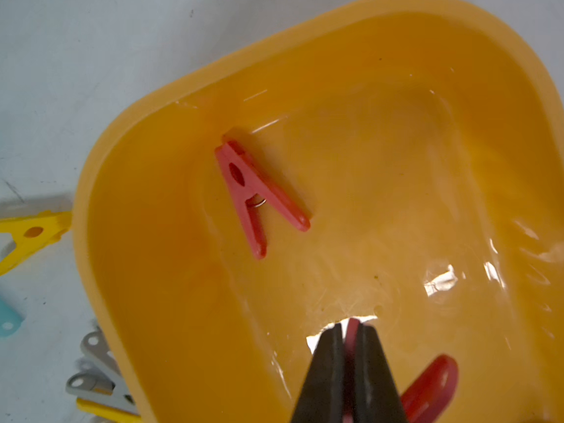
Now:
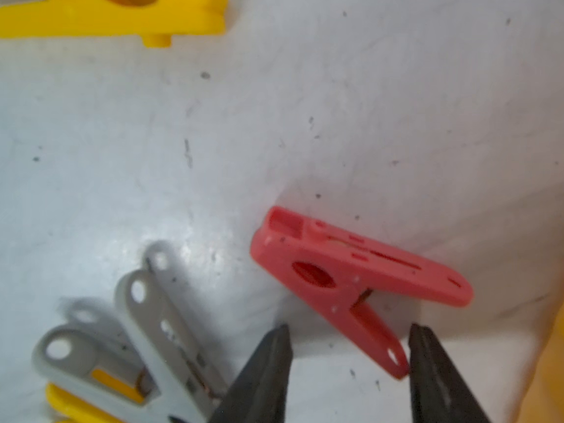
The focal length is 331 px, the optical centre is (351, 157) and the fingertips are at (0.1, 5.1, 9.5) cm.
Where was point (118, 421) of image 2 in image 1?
[105, 406]
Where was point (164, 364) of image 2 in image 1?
[112, 371]
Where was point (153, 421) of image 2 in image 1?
[118, 400]
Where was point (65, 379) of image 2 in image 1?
[81, 392]
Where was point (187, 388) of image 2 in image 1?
[124, 378]
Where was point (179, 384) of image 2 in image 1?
[121, 377]
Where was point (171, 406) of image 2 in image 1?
[122, 390]
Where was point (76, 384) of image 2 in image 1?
[85, 393]
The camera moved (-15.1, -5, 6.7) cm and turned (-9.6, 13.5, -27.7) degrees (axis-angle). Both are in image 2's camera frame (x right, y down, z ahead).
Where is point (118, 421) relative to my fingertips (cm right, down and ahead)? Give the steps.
Same point in image 1: (105, 406)
Lens distortion: small
With the camera's turn undone = (105, 406) rotated by (9.6, -13.5, 27.7) degrees = (-114, 203)
Parallax in x = -114 - 118 = -232 px
Pixels from centre = -114 - 351 = -465 px
Depth = (focal length × move right - pixels from centre × move ahead) / parallax = (331 × (-15.1) - (-465) × 6.7) / (-232) = (-4998.1 - (-3115.5)) / (-232) = -1882.6 / (-232) = 8.1 cm
Right of the camera ≈ -5.7 cm
Down from the camera ≈ 6.0 cm
Offset = (right, down, depth) - fingertips = (-5.7, 6.0, 8.1) - (0.1, 5.1, 9.5) = (-5.8, 0.9, -1.4) cm
If I closed now, would that point be between the fingertips? no
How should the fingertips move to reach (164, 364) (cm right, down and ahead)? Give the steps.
Same point in image 1: (112, 371)
Lens distortion: small
With the camera's turn undone = (112, 371) rotated by (9.6, -13.5, 27.7) degrees = (-89, 170)
Parallax in x = -89 - 164 = -253 px
Pixels from centre = -89 - 351 = -440 px
Depth = (focal length × move right - pixels from centre × move ahead) / parallax = (331 × (-15.1) - (-440) × 6.7) / (-253) = (-4998.1 - (-2948)) / (-253) = -2050.1 / (-253) = 8.1 cm
Right of the camera ≈ -4.6 cm
Down from the camera ≈ 4.7 cm
Offset = (right, down, depth) - fingertips = (-4.6, 4.7, 8.1) - (0.1, 5.1, 9.5) = (-4.7, -0.4, -1.4) cm
If I closed now, would that point be between the fingertips? maybe
